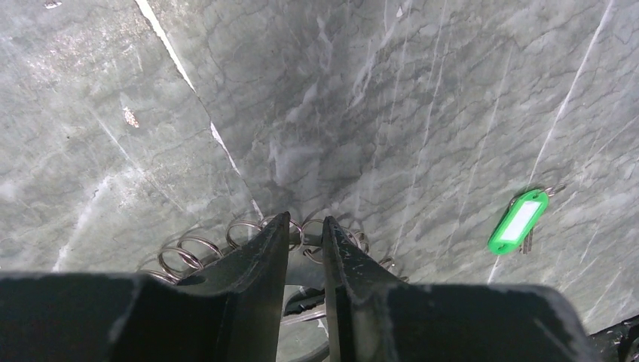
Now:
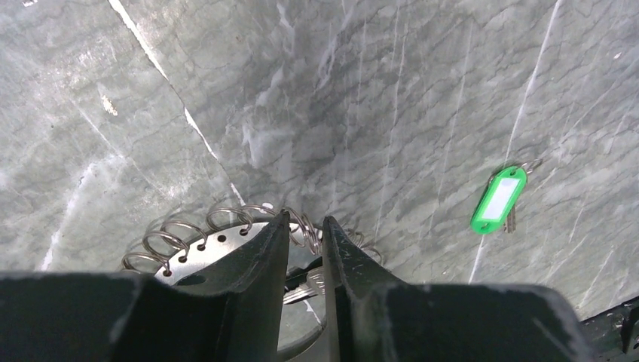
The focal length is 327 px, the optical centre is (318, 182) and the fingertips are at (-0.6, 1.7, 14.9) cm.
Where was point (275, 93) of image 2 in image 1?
[307, 109]
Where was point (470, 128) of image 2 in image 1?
[498, 150]
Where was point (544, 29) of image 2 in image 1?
[582, 54]
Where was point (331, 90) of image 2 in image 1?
[364, 109]
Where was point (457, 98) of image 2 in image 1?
[488, 120]
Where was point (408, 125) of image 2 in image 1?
[437, 146]
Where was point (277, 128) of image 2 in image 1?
[306, 145]
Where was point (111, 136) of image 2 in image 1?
[130, 149]
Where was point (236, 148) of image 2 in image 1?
[262, 164]
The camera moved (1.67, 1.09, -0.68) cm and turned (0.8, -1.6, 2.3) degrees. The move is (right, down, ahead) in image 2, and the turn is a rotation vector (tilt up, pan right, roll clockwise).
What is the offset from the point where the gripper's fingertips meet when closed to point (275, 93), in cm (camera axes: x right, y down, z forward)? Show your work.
Same point in image 1: (307, 109)
Lens distortion: small
Corrected for the turn = (307, 109) rotated by (-0.8, 1.6, -2.3) degrees = (313, 114)
Shift in x = 313 − 275 = 38 px
Pixels from centre = 313 − 318 = -5 px
Depth = (focal length × move right − pixels from centre × move ahead) ÷ shift = (327 × 1.67 − (-5) × (-0.68)) ÷ 38 = (546.09 − 3.4) ÷ 38 = 542.69 ÷ 38 = 14.3 cm
Right of the camera = (x − centre x) × depth ÷ focal length = (275 − 318) × 14.3 ÷ 327 = -1.9 cm
Down from the camera = (y − centre y) × depth ÷ focal length = (93 − 182) × 14.3 ÷ 327 = -3.9 cm
Offset = (right, down, depth) − fingertips = (-1.9, -3.9, 14.3) − (-0.6, 1.7, 14.9) = (-1.3, -5.6, -0.6) cm
Between the fingers? no
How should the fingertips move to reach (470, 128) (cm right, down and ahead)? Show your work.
Same point in image 1: (498, 150)
Lens distortion: small
Corrected for the turn = (498, 150) rotated by (-0.8, 1.6, -2.3) degrees = (508, 147)
Shift in x = 508 − 470 = 38 px
Pixels from centre = 508 − 318 = 190 px
Depth = (focal length × move right − pixels from centre × move ahead) ÷ shift = (327 × 1.67 − 190 × (-0.68)) ÷ 38 = (546.09 − (-129.2)) ÷ 38 = 675.29 ÷ 38 = 17.8 cm
Right of the camera = (x − centre x) × depth ÷ focal length = (470 − 318) × 17.8 ÷ 327 = 8.3 cm
Down from the camera = (y − centre y) × depth ÷ focal length = (128 − 182) × 17.8 ÷ 327 = -2.9 cm
Offset = (right, down, depth) − fingertips = (8.3, -2.9, 17.8) − (-0.6, 1.7, 14.9) = (8.9, -4.6, 2.9) cm
Between the fingers? no
